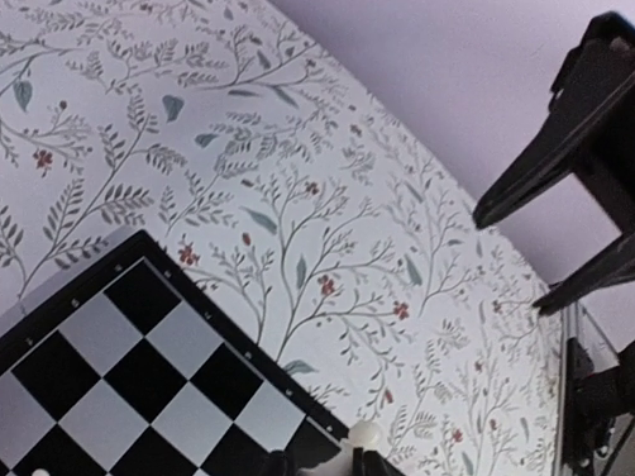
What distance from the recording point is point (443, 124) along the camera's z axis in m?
0.56

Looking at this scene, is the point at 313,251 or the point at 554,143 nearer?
the point at 554,143

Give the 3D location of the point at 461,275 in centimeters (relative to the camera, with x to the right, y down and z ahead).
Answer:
(15.0, 3.9, 43.3)

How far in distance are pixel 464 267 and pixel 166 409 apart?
35.0 cm

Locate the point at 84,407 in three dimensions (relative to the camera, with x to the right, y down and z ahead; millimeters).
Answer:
(-106, 76, 166)

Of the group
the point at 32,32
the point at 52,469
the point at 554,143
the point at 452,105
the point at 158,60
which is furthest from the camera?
the point at 452,105

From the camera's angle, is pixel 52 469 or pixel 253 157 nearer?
pixel 52 469

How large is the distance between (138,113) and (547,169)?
0.907 feet

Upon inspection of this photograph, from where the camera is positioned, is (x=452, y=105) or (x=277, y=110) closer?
(x=277, y=110)

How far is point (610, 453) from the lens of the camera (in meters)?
0.44

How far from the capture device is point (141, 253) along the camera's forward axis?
0.22 metres

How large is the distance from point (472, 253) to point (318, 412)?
0.30 m

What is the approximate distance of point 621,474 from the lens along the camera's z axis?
452mm

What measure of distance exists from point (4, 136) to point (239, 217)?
0.17 m

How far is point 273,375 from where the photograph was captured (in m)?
0.23

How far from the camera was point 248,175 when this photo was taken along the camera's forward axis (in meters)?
0.33

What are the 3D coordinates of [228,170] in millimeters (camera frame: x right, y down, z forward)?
(-67, -51, 318)

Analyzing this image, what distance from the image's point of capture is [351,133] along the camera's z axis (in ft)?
1.47

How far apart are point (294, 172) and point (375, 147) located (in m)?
0.14

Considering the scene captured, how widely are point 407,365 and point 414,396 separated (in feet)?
0.09

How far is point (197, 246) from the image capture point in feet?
0.88

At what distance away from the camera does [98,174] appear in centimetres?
24.9

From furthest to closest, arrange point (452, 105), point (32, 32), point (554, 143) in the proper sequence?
1. point (452, 105)
2. point (32, 32)
3. point (554, 143)
